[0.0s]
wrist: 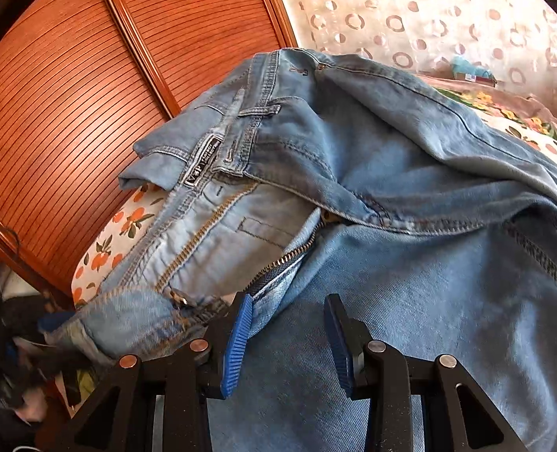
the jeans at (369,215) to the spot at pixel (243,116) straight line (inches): 6.7
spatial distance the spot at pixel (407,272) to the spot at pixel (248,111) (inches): 8.5
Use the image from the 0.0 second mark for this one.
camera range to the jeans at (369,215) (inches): 5.8
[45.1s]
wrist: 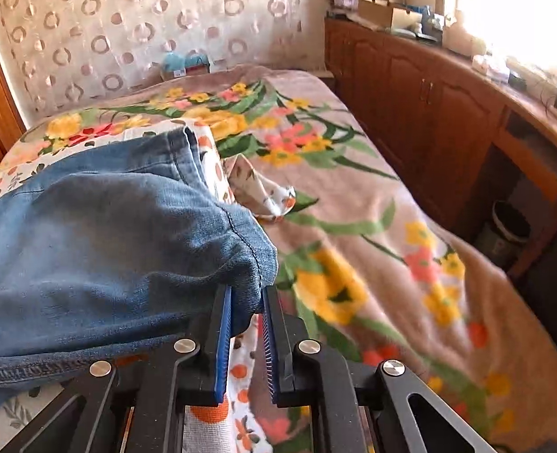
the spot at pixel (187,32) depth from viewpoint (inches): 59.6
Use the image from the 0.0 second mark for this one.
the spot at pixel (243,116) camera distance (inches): 9.5
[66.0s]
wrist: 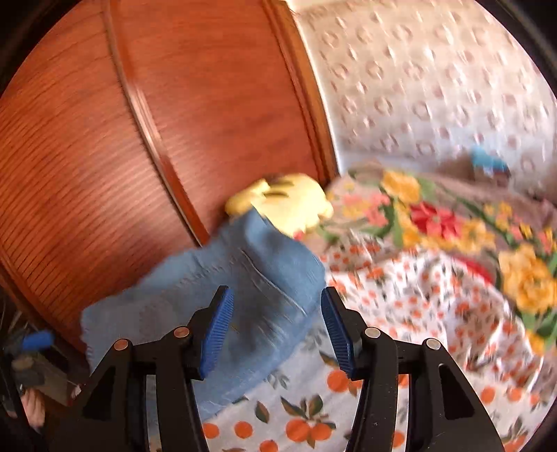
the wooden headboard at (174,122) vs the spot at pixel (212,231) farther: spot at pixel (212,231)
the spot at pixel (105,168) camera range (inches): 18.4
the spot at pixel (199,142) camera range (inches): 23.1
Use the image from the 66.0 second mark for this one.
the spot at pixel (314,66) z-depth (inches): 29.9
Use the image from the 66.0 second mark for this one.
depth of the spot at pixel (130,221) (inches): 22.0
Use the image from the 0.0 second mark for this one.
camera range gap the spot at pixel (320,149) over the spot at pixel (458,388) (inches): 5.5
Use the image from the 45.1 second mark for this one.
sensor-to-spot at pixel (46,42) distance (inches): 45.3
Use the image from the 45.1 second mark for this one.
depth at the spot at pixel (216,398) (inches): 2.4
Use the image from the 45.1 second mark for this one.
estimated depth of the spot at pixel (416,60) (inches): 39.0
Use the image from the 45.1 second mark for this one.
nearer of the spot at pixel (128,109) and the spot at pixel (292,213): spot at pixel (292,213)
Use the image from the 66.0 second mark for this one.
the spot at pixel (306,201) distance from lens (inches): 25.2
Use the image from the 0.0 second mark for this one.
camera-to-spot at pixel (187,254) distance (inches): 7.1
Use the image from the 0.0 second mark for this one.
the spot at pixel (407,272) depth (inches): 4.4
